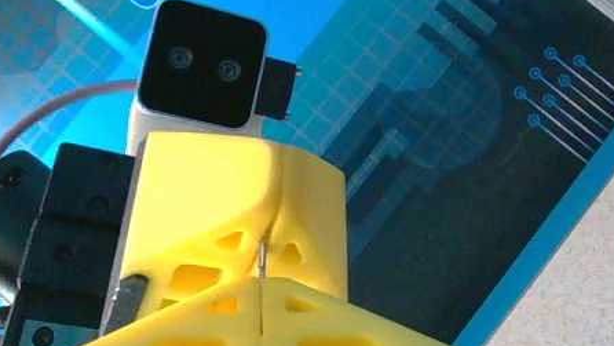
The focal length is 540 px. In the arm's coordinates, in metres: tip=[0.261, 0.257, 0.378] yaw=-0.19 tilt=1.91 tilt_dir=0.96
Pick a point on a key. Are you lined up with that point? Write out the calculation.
Key: at (263, 254)
Spot straight below the gripper: below the image
Gap right in the image ≈ 0.006 m
Gap up in the image ≈ 0.009 m
Image right, in the arm's axes = (cos(yaw), sin(yaw)) = (cos(-0.19), sin(-0.19)) = (0.982, -0.189)
Image up, in the arm's axes = (-sin(yaw), cos(yaw)) = (0.189, 0.982)
Move = gap right * image right + gap up * image up = 0.006 * (0.982, -0.189) + 0.009 * (0.189, 0.982) = (0.008, 0.008) m
New position = tip + move = (0.261, 0.257) + (0.008, 0.008) = (0.269, 0.265) m
Distance to move = sqrt(0.008^2 + 0.008^2) = 0.011 m
Lined up (within 0.02 m)? 0.011 < 0.02, so yes
